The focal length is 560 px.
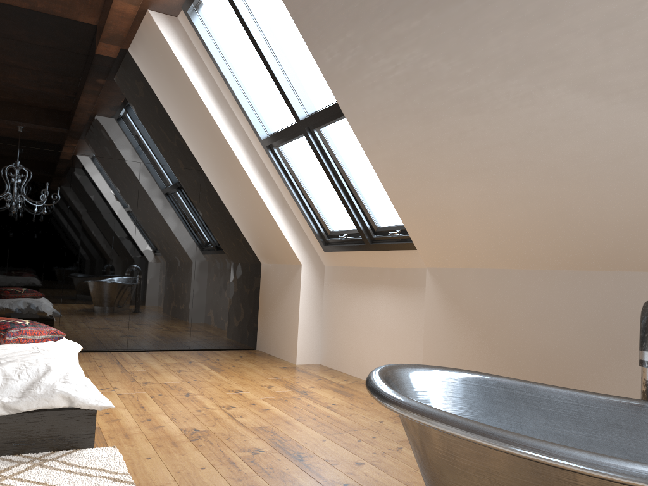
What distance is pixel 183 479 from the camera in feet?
7.90

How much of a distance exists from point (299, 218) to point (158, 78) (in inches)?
80.8

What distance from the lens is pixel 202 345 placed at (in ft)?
20.5

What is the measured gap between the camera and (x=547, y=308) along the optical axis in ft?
9.74

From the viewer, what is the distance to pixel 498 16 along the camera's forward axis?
2.35 m

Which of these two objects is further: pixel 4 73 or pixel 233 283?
pixel 233 283

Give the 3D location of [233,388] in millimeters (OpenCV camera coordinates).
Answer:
(-696, 1121, 4331)

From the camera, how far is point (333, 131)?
434 cm

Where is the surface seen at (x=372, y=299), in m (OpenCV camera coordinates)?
(0.43, 0.49, 4.94)

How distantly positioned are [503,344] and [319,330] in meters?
2.74

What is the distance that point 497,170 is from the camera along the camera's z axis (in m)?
2.86

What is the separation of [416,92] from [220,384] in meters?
2.75

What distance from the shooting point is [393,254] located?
4562mm

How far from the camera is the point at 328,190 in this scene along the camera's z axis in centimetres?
496

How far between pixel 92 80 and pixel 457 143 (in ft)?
14.2

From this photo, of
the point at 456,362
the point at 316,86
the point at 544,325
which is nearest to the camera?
the point at 544,325

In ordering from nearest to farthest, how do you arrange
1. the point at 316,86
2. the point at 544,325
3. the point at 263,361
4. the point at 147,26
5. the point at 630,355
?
the point at 630,355
the point at 544,325
the point at 316,86
the point at 147,26
the point at 263,361

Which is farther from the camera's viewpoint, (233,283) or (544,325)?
(233,283)

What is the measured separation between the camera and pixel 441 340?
3.70 metres

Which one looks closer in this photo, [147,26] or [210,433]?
[210,433]

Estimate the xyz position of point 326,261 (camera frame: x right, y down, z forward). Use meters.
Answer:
(0.02, 0.19, 5.68)

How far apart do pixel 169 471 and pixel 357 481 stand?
2.76 ft

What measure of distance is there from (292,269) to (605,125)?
3941mm
